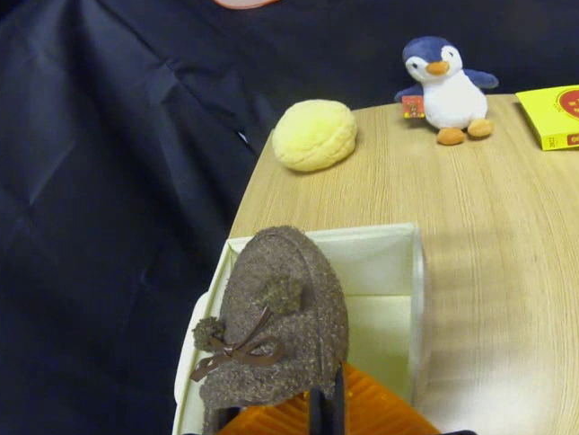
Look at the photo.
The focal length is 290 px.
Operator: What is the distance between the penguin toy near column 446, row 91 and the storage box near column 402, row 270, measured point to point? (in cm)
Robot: 37.1 centimeters
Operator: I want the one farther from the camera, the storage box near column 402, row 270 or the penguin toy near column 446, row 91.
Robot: the penguin toy
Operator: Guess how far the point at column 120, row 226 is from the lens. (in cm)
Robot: 72.8 centimeters
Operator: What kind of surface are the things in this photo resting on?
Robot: They are on a light wooden tabletop.
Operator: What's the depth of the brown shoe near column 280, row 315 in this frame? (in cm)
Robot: 13.2 centimeters
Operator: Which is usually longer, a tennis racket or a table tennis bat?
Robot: A tennis racket
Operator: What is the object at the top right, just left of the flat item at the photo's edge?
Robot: A penguin plush toy
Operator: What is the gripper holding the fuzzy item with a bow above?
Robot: An open, pale bin
